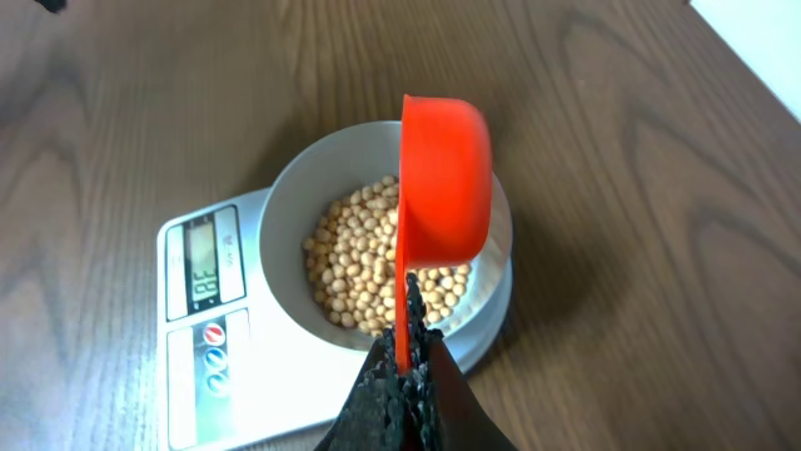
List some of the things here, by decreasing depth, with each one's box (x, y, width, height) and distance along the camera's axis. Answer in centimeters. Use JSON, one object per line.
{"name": "white digital kitchen scale", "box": [156, 188, 356, 262], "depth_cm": 23.1}
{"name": "white bowl", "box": [260, 122, 252, 229], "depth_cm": 22.7}

